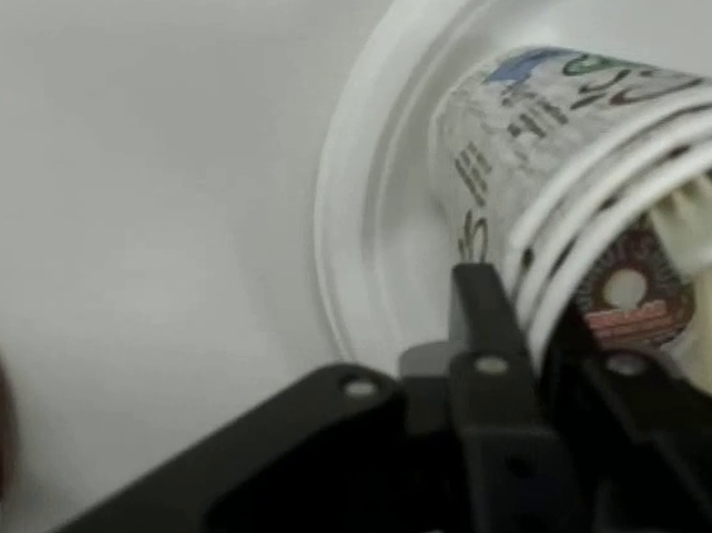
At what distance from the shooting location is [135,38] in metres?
0.27

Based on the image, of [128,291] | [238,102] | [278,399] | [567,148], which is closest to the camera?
[278,399]

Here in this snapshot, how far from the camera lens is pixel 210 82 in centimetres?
27.6

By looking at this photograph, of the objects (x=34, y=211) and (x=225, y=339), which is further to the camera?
(x=225, y=339)

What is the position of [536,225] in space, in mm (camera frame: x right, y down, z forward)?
(31, -7, 160)

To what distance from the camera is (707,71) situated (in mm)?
285

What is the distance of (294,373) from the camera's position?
1.042 ft

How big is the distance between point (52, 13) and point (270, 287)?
10.8 cm

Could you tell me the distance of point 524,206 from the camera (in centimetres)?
17.0

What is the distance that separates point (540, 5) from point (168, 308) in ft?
0.49

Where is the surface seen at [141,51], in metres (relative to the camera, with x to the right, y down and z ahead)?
(-0.064, -0.064, 0.271)

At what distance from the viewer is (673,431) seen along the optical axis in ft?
0.35

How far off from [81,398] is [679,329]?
0.20 metres

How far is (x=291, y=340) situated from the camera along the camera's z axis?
1.026ft

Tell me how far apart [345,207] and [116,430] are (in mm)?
115

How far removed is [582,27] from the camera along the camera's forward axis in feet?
0.90

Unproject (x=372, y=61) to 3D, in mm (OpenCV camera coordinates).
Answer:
(5, -61, 271)

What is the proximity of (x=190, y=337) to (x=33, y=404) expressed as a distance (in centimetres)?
5.8

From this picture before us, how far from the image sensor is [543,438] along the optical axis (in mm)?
105

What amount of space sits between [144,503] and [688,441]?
0.196 ft

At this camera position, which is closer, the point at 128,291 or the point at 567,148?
the point at 567,148

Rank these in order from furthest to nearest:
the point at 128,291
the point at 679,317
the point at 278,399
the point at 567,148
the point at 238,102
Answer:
the point at 128,291 → the point at 238,102 → the point at 679,317 → the point at 567,148 → the point at 278,399

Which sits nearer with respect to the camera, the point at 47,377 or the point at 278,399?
the point at 278,399
